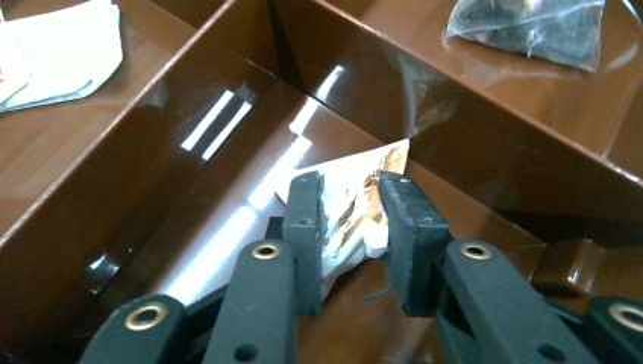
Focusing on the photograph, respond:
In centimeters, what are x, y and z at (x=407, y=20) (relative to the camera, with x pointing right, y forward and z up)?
(3.7, 14.0, 6.9)

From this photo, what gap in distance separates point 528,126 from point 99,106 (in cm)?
14.5

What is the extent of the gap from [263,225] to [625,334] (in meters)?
0.094

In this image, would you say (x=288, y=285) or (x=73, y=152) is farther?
(x=73, y=152)

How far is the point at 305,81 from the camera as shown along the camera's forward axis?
12.1cm

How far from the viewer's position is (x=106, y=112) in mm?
126

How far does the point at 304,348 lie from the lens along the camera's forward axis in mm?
105

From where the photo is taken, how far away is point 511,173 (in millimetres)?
95

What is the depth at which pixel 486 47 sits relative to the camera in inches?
5.39

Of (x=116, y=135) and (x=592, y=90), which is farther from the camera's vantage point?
(x=592, y=90)

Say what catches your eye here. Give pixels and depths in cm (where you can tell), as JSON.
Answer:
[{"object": "divider wall", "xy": [470, 129], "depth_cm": 9.0}, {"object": "clear bag", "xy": [530, 26]}]

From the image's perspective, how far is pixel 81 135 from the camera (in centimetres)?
12.4

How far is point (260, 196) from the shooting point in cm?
11.8

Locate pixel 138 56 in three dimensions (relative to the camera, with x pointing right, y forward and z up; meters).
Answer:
(-0.074, 0.133, 0.051)

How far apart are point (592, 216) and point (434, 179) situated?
0.153 feet

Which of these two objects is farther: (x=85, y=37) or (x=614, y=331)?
(x=85, y=37)

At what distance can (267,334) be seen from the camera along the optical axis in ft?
0.160

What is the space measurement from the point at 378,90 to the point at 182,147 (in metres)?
0.062
